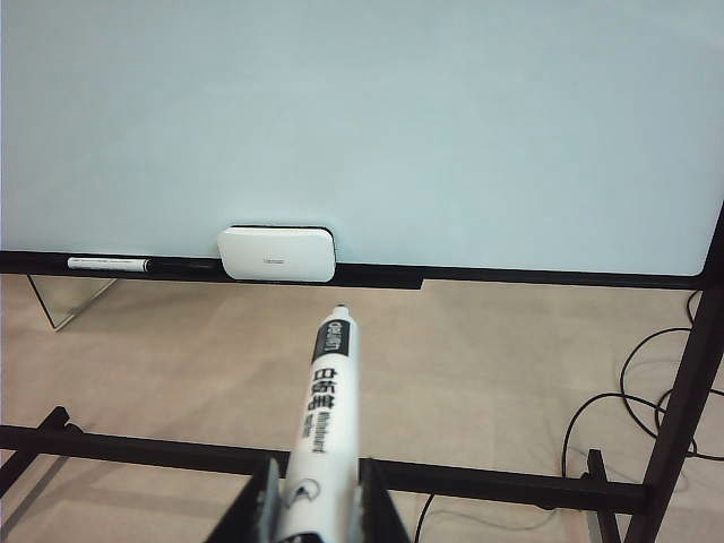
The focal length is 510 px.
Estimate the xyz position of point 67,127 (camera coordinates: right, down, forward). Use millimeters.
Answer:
(-322, -152, 552)

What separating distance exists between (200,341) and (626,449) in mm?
1193

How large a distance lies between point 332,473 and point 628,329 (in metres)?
1.57

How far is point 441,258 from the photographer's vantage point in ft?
1.81

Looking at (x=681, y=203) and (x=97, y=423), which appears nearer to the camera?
(x=681, y=203)

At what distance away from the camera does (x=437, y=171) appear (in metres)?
0.50

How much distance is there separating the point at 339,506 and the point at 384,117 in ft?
1.44

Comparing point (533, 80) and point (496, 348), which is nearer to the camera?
point (533, 80)

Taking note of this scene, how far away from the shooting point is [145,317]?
5.698 ft

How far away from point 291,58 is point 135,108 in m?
0.18

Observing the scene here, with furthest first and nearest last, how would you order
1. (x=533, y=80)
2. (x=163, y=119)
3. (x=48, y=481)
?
(x=48, y=481), (x=163, y=119), (x=533, y=80)

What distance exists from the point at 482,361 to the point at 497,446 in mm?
287

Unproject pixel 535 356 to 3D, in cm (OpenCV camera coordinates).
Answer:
(45.6, 23.8, 140.6)

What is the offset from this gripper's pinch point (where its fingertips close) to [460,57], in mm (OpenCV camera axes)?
(88, -220, 349)

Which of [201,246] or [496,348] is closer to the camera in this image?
[201,246]

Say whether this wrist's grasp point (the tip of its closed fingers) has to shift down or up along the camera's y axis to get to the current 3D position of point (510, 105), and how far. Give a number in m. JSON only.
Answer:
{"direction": "up", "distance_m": 0.183}

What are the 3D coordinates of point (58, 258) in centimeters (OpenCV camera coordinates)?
(-38.5, -1.4, 64.2)

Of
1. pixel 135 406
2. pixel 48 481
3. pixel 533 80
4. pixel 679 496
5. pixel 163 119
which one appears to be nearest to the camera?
pixel 533 80

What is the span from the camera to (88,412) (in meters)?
1.37

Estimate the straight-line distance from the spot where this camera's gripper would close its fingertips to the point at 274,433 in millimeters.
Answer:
1237

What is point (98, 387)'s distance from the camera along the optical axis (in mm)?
1456

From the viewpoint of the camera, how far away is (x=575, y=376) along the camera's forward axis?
1.33m

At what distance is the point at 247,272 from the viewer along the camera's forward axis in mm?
572

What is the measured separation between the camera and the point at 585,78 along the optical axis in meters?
0.44

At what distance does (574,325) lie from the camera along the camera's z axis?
1507 millimetres

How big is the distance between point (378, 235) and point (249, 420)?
91.2cm

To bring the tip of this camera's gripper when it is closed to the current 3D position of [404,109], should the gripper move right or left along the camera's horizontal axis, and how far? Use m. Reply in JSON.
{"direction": "right", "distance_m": 0.042}
